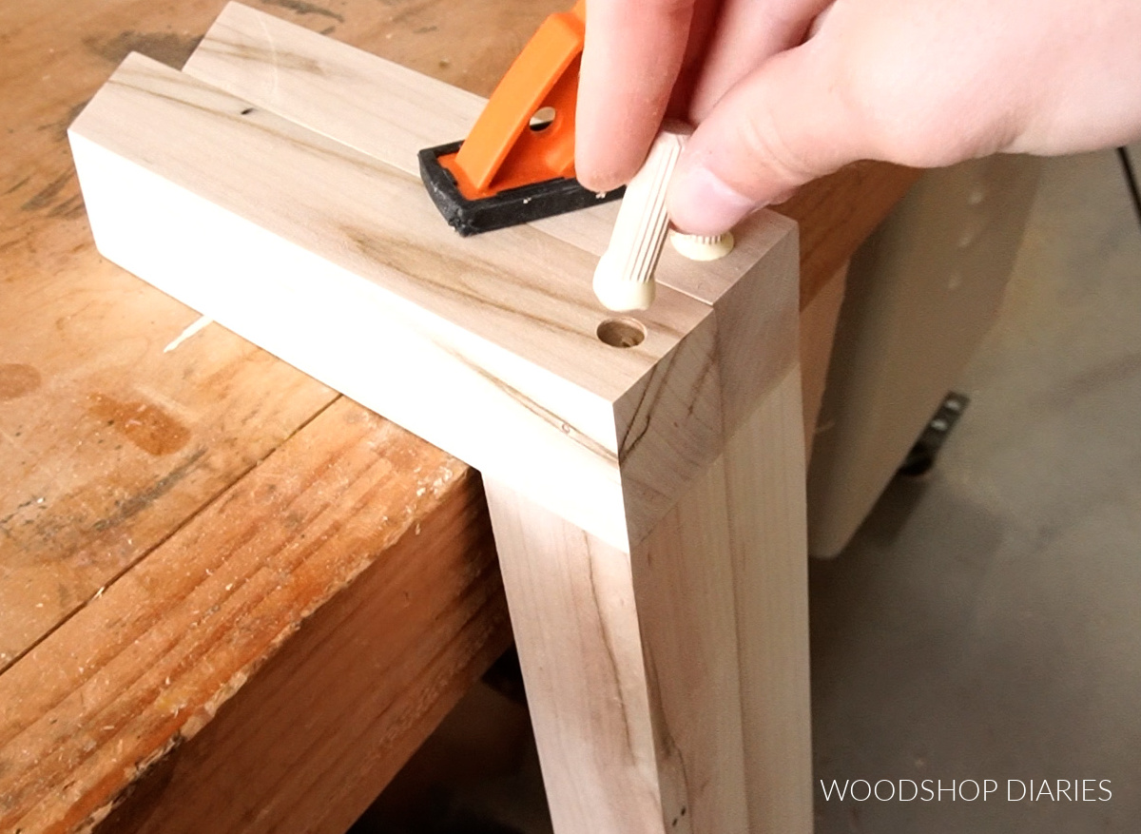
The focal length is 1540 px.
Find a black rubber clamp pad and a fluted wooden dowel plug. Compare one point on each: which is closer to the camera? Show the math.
Black rubber clamp pad: at (503, 201), depth ≈ 32.8 cm
Fluted wooden dowel plug: at (640, 229), depth ≈ 29.7 cm
Compare the depths: 29.7 < 32.8
Closer to the camera: fluted wooden dowel plug
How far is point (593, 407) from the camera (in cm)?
28.5
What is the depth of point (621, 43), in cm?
28.8
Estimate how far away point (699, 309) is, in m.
0.305
